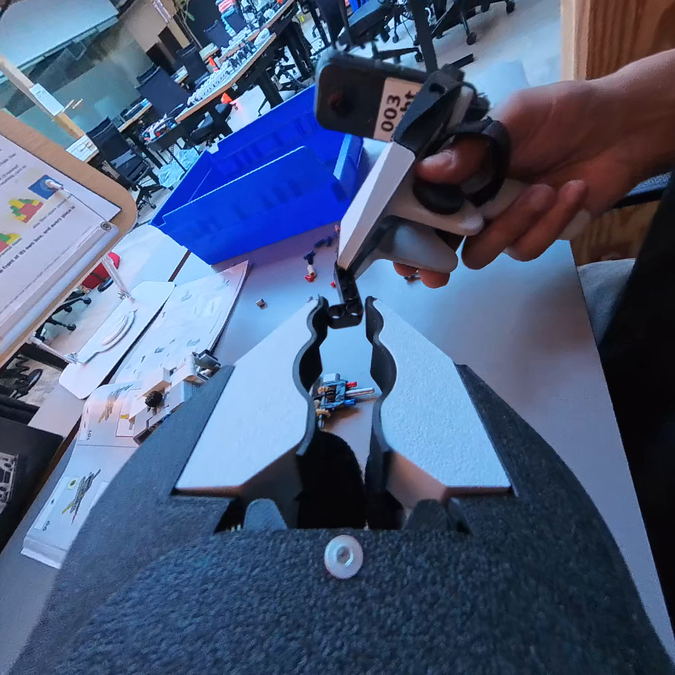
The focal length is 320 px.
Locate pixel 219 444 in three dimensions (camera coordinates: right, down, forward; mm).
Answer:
(-26, 24, 73)

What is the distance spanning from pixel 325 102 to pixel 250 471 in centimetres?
24.6

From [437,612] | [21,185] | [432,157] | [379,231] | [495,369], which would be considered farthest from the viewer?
[21,185]

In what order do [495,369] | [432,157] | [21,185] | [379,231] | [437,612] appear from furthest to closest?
[21,185]
[495,369]
[379,231]
[432,157]
[437,612]

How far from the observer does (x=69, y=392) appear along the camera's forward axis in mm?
527

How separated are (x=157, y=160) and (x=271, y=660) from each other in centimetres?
619.3

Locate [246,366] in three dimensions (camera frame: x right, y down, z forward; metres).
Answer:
(-0.027, 0.009, 0.096)

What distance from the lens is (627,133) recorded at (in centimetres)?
16.9

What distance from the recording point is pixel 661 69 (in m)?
0.158

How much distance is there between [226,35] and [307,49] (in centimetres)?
99.7

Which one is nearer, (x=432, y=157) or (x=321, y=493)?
(x=432, y=157)

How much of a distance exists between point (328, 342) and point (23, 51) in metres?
8.159

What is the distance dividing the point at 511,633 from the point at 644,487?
18.2 cm

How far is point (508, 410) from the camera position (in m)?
0.080

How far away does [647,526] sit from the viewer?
0.154 metres

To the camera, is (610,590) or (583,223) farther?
(583,223)

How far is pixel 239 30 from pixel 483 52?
3087 millimetres

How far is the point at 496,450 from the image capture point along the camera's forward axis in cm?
7.0

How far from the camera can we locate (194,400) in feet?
0.279

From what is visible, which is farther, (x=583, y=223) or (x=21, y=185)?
(x=21, y=185)

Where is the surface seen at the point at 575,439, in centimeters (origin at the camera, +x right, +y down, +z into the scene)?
(13.1, 5.6, 16.9)

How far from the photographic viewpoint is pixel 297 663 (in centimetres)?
4.0

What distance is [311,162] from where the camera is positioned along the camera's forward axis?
1.151ft
